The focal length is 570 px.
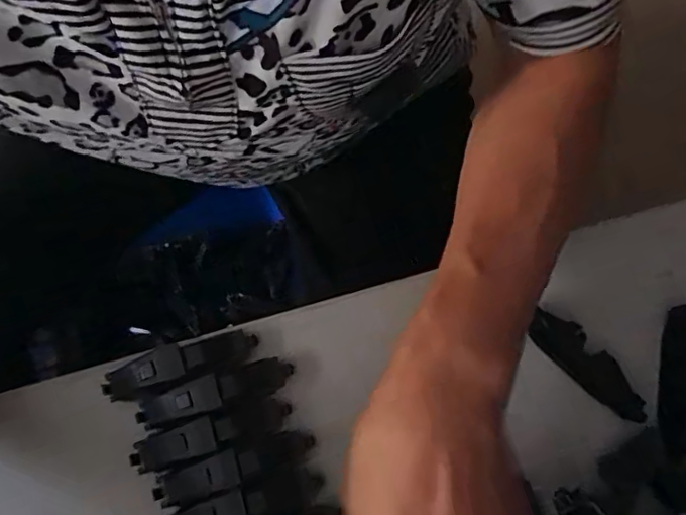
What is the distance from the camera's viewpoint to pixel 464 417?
22.0 centimetres

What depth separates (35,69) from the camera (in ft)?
0.79

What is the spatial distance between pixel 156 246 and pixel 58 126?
1.769ft

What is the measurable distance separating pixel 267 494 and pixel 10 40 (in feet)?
0.76

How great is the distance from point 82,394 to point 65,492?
5.7 centimetres

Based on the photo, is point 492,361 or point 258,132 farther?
point 258,132

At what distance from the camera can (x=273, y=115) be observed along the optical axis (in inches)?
10.69

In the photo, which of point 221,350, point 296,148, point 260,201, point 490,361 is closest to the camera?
point 490,361

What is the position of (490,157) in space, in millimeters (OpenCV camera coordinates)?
(72, -49, 281)

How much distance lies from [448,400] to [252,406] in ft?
0.39

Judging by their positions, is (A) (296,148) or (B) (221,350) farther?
(A) (296,148)

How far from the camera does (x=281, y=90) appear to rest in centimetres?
25.5

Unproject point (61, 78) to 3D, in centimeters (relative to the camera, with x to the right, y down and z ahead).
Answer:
(-12.1, -7.7, 24.5)

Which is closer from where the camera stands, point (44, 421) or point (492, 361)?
point (492, 361)

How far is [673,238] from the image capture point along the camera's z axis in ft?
1.13

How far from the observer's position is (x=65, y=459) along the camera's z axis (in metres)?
0.33

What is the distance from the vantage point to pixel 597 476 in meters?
0.30

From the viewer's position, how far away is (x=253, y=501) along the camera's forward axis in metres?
0.28

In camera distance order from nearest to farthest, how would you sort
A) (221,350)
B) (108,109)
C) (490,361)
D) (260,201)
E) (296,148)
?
(490,361), (108,109), (221,350), (296,148), (260,201)

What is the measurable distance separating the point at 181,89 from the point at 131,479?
0.785ft

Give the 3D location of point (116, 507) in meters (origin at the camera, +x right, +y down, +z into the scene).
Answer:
(-0.133, 0.147, 0.337)

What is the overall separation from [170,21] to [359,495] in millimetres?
200

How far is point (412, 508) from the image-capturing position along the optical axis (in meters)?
0.21
